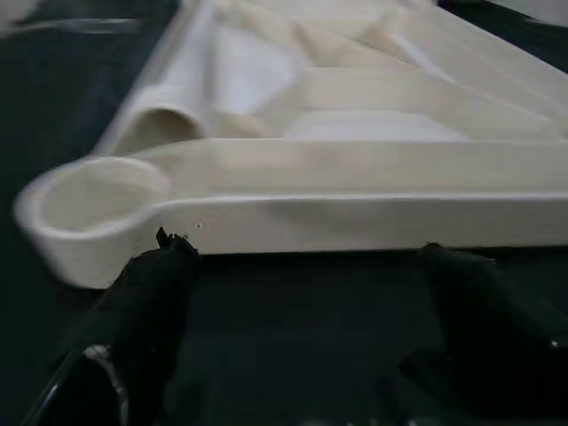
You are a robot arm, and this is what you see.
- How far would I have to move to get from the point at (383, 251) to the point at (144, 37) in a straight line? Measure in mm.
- about 302 millimetres
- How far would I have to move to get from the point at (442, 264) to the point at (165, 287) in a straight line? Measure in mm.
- about 66 millimetres
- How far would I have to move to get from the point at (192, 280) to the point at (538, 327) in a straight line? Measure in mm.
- about 77 millimetres
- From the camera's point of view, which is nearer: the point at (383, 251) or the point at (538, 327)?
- the point at (538, 327)
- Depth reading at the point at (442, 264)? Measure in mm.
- about 90 millimetres
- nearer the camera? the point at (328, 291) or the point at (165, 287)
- the point at (165, 287)
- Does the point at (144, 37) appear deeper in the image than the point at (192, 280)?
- yes
